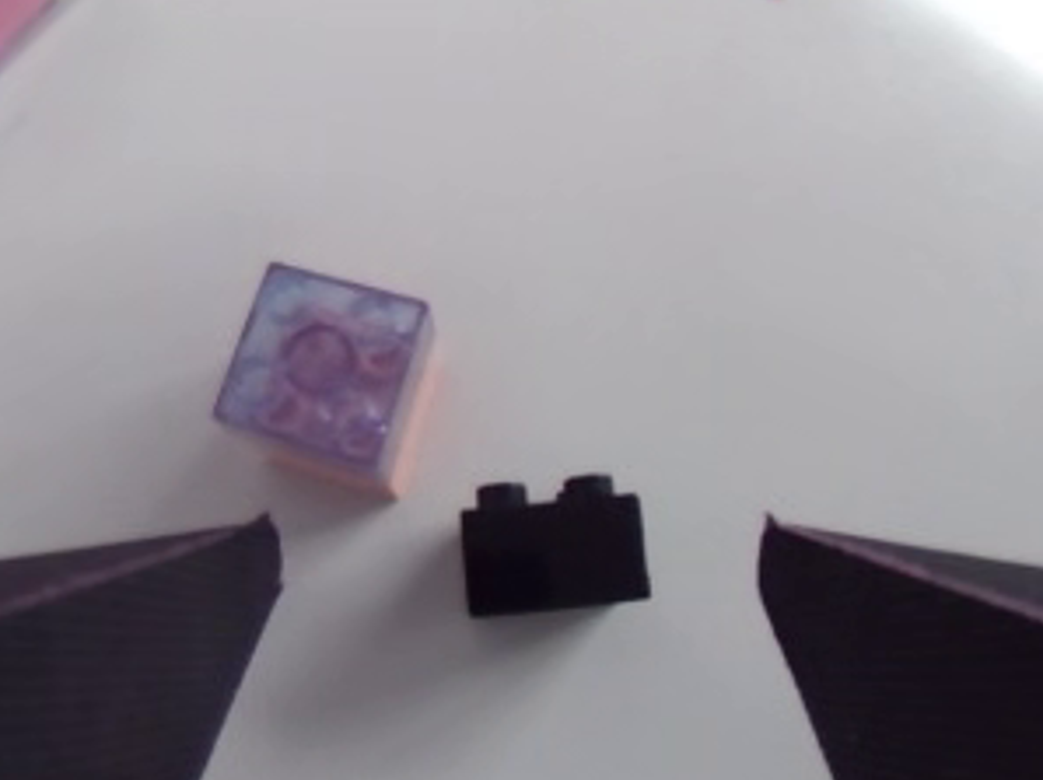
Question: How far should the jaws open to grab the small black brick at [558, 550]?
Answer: 19 mm

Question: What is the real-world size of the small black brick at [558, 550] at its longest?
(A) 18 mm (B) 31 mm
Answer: (B) 31 mm

